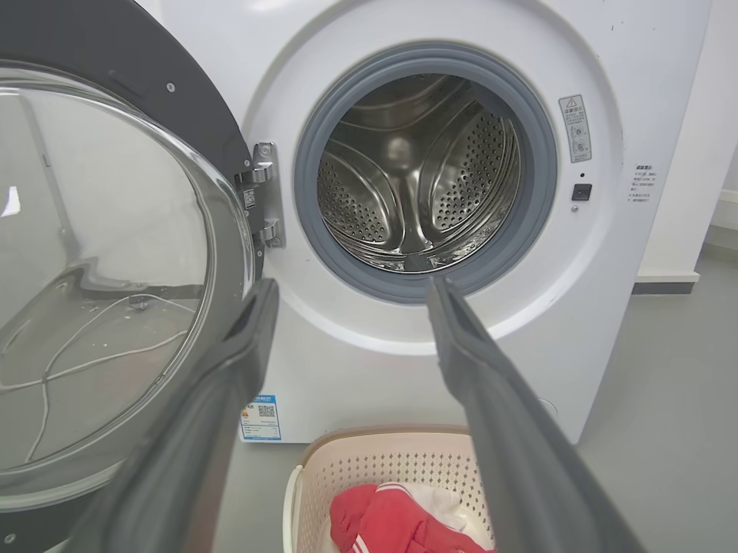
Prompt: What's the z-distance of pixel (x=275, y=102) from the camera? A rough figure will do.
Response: Estimated at 45 cm.

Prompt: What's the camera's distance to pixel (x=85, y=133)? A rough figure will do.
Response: It's 26 cm away.

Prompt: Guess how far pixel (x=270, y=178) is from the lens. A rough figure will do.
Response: Estimated at 48 cm.

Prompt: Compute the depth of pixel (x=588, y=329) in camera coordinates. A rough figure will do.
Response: It's 57 cm away.

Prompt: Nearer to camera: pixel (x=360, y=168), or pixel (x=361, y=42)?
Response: That would be pixel (x=361, y=42).

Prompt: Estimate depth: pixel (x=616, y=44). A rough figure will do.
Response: That's 40 cm.

